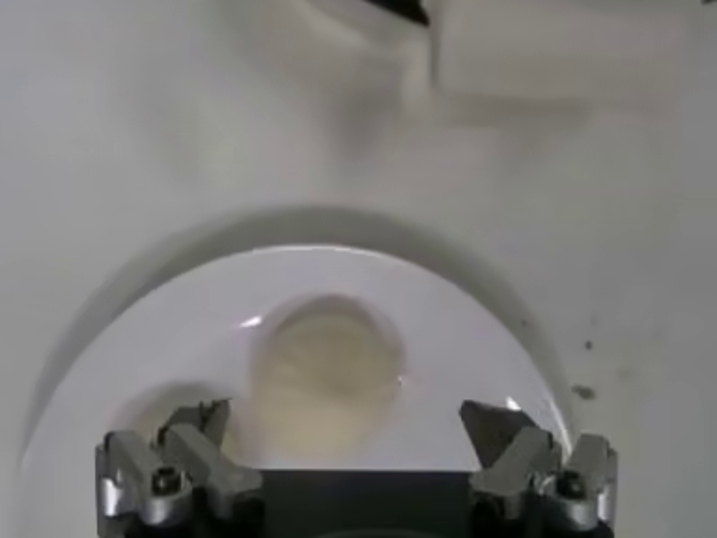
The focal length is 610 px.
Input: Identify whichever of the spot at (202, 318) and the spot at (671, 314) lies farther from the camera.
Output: The spot at (671, 314).
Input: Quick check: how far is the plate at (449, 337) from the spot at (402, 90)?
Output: 14.8 cm.
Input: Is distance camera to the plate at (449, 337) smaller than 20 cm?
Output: No.
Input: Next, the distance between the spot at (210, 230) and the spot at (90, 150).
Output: 8.0 cm.
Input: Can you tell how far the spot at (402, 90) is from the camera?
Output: 36.5 cm.
